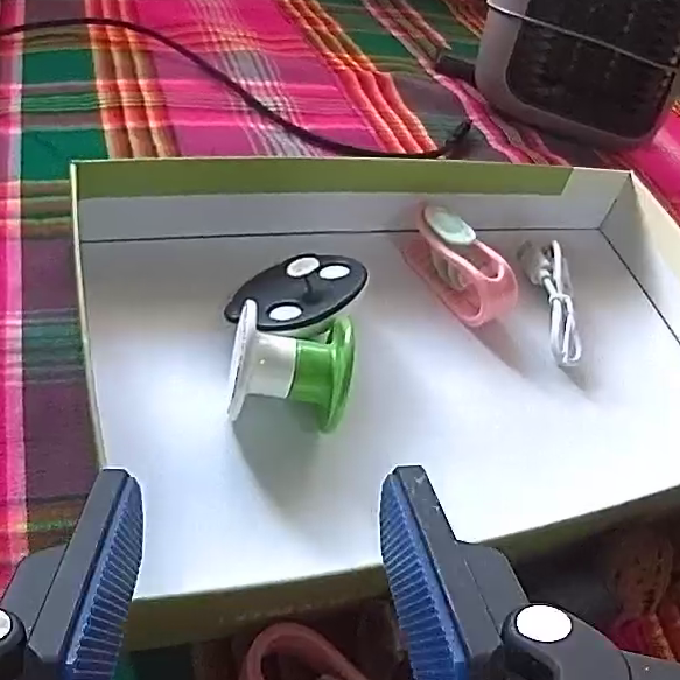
the pink clip at column 463, row 272 length ... 5 centimeters
the pink clip at column 463, row 272 grasp width ... 3 centimeters
nearer the camera, the small grey fan heater at column 598, row 4 or the pink clip at column 463, row 272 ... The pink clip
